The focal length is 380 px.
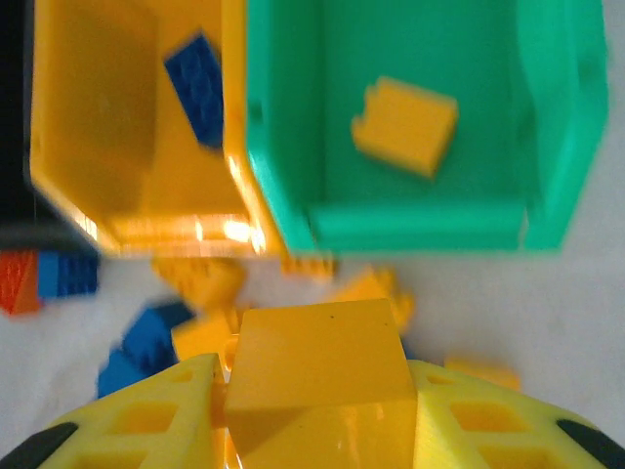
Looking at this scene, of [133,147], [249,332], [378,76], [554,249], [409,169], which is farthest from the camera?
[133,147]

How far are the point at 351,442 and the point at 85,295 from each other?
25.9 cm

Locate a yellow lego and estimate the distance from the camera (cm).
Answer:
[317,366], 8.2 cm

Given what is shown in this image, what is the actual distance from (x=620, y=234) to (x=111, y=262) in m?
0.31

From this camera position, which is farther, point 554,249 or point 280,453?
point 554,249

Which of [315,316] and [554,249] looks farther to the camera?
[554,249]

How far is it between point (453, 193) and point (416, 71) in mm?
70

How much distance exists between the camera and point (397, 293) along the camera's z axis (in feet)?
0.60

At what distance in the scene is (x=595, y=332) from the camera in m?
0.18

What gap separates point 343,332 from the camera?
90mm

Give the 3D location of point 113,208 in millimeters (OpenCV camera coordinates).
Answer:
(-116, -16, 228)

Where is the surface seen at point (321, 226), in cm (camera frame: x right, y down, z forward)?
(0.6, -0.4, 17.8)

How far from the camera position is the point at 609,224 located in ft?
0.58

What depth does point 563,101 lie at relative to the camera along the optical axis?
123 millimetres

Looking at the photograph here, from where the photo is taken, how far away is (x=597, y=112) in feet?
0.38

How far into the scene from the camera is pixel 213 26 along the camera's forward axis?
0.25 m

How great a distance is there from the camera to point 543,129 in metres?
0.14

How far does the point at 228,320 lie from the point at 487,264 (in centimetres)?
14.0
